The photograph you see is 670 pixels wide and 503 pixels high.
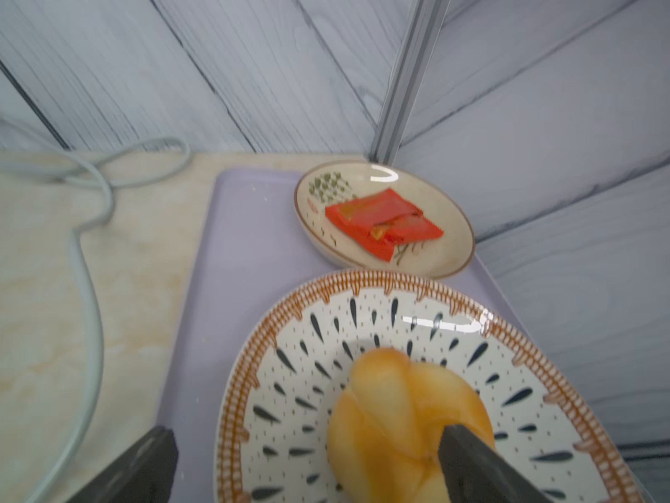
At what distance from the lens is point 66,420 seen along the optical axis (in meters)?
0.132

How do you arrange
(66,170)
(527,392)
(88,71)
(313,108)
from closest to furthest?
(527,392)
(66,170)
(88,71)
(313,108)

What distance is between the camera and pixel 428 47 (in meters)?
0.387

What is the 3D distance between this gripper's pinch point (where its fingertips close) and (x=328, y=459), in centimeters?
6.7

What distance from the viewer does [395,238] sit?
0.261 m

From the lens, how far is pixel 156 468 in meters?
0.074

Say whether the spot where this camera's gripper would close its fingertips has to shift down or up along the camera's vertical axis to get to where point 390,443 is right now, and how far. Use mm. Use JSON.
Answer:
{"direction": "down", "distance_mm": 24}

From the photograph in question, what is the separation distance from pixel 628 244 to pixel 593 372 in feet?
0.343

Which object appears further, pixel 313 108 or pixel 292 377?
pixel 313 108

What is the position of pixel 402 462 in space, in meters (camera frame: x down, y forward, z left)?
(0.083, 0.119, -0.028)

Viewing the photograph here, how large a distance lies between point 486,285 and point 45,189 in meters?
0.421

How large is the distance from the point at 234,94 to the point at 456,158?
0.289 m

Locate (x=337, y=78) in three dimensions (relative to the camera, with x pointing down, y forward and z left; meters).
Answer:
(-0.216, 0.390, -0.001)

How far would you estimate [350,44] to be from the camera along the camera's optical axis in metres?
0.373

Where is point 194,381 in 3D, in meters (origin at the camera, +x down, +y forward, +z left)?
(0.073, 0.160, 0.085)

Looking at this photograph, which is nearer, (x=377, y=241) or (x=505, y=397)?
(x=505, y=397)

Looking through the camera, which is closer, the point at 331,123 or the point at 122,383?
the point at 122,383

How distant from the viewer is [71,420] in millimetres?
133

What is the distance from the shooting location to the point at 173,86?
0.318 m

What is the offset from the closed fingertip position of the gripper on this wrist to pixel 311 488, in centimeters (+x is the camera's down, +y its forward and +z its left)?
(5.0, 3.6, 0.3)

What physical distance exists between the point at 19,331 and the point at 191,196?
16.5 cm

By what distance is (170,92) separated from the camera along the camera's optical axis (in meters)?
0.319

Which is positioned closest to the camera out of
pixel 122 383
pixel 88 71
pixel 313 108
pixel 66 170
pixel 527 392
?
pixel 122 383

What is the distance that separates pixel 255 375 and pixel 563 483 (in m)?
0.164

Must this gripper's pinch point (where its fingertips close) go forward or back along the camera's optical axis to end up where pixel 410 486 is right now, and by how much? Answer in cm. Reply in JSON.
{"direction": "forward", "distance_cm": 2.1}

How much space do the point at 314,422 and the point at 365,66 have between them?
404 millimetres

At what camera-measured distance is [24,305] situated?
166 mm
